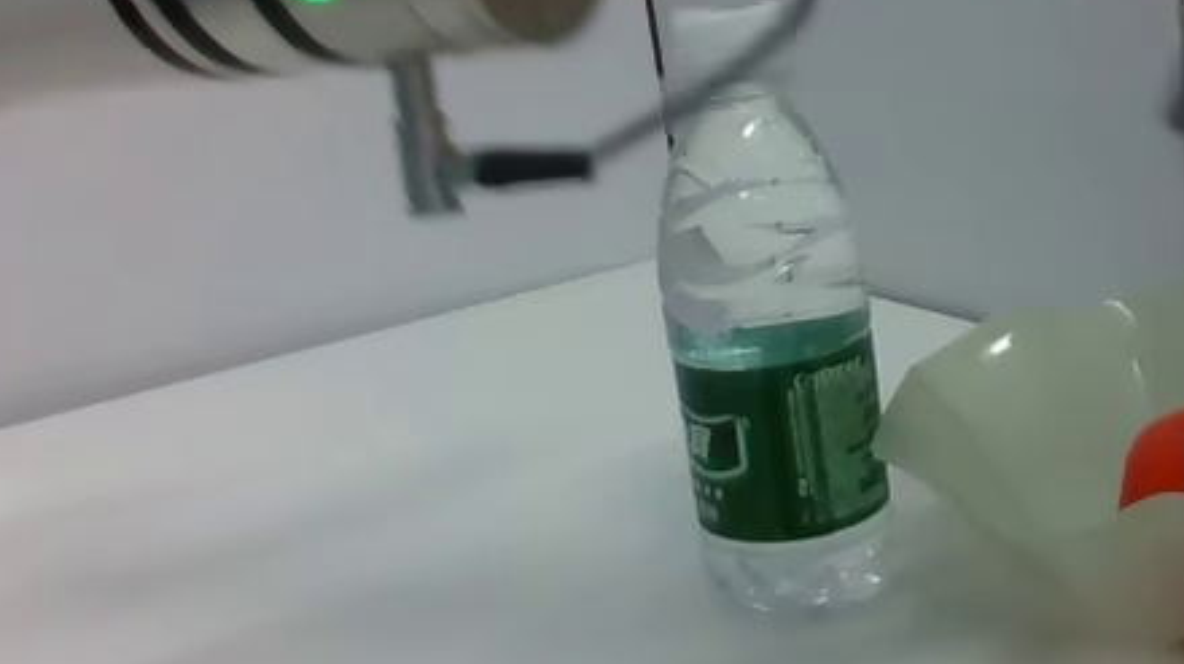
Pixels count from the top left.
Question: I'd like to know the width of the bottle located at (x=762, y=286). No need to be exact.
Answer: The bottle located at (x=762, y=286): about 6 cm.

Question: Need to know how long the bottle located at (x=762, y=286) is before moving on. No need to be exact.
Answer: 15 cm.

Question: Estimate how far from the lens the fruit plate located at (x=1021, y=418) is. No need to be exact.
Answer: I'd say 54 cm.

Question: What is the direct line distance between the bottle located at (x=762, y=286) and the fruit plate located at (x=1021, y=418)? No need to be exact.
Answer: That's roughly 13 cm.

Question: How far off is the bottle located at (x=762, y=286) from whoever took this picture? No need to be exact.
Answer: Close to 45 cm.

